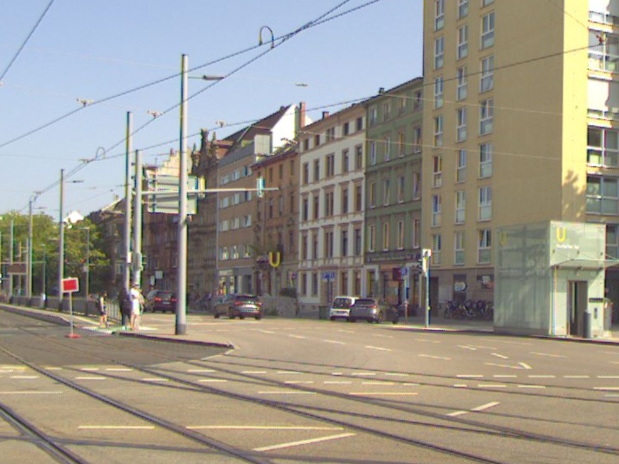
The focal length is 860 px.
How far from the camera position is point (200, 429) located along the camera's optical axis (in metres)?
8.95

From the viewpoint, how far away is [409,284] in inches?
2526

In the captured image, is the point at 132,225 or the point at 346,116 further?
the point at 346,116

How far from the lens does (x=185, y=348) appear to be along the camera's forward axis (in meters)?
20.7

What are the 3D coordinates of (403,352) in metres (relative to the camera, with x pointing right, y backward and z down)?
(2.23, -19.88, 2.71)

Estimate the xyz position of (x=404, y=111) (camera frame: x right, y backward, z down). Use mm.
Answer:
(7260, -65251, -8704)

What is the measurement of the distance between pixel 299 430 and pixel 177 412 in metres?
1.98

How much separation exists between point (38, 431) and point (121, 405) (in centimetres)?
190

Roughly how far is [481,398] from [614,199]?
42100mm

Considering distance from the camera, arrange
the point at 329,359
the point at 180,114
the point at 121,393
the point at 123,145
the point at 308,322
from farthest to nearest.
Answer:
the point at 123,145
the point at 308,322
the point at 180,114
the point at 329,359
the point at 121,393

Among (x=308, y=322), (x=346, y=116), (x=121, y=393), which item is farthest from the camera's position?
(x=346, y=116)

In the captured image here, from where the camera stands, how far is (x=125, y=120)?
38654mm

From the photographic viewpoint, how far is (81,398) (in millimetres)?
11249

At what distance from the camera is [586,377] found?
14.5m

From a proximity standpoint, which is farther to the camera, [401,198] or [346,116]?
[346,116]

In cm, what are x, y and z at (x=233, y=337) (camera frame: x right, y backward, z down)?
(-217, -2494, 296)

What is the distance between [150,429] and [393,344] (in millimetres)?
13773

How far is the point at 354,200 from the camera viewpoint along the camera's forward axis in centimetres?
7300

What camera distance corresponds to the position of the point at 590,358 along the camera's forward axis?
59.3 ft

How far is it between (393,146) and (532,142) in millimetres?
17497

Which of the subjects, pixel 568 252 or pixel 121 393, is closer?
pixel 121 393

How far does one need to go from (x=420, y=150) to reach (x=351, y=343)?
1638 inches

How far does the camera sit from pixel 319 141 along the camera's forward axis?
260 ft
